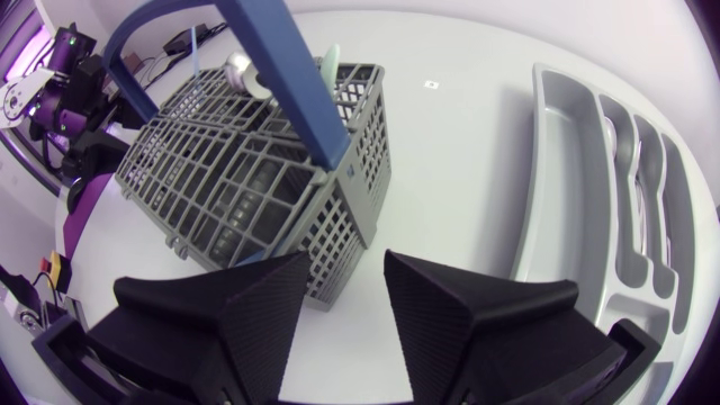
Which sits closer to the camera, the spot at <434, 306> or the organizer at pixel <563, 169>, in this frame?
spot at <434, 306>

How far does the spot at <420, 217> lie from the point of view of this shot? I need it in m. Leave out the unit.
0.218

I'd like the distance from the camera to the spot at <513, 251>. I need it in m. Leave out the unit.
0.181

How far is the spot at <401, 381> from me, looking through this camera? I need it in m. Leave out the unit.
0.150

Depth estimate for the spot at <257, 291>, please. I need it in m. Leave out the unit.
0.066

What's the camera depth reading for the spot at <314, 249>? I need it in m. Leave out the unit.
0.130

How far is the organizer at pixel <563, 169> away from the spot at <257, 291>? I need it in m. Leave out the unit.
0.293

